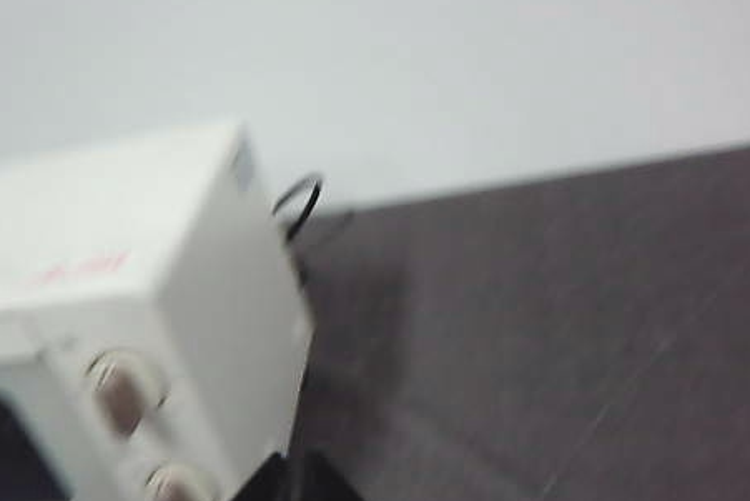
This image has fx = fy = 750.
Input: How deep is the oven seen at (30, 350) relative to the fingertips, in the gripper's pointing direction? Measure in cm.
Output: ~20.2 centimetres
Input: lateral delta fingertips to the oven seen at (30, 350)
Measure in cm.
Output: left: 11.7 centimetres
